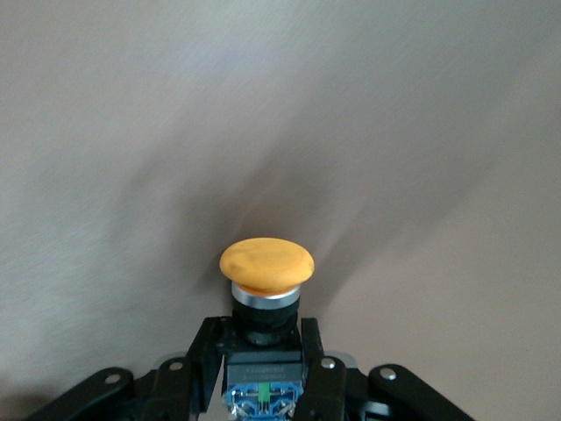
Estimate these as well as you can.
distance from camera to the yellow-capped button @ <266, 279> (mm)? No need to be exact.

around 123 mm

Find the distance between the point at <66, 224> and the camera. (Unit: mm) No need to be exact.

around 149 mm

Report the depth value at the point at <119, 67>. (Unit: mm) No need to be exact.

around 135 mm

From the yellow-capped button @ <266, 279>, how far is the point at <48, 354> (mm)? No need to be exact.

around 126 mm

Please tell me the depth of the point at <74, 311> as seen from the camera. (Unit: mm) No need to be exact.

around 161 mm

